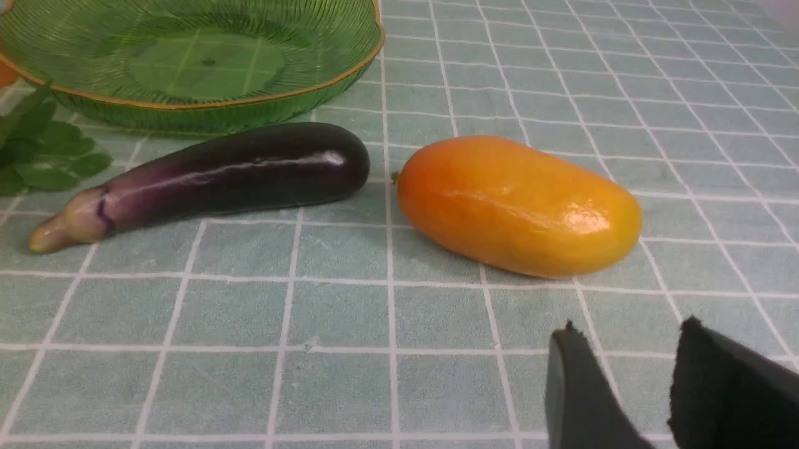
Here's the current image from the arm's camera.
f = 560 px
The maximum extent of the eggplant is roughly 14.9 cm.
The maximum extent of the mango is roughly 11.7 cm.
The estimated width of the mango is 6.3 cm.
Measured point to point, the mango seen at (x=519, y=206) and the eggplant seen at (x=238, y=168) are 14.1 cm apart.
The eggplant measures 3.6 cm across.
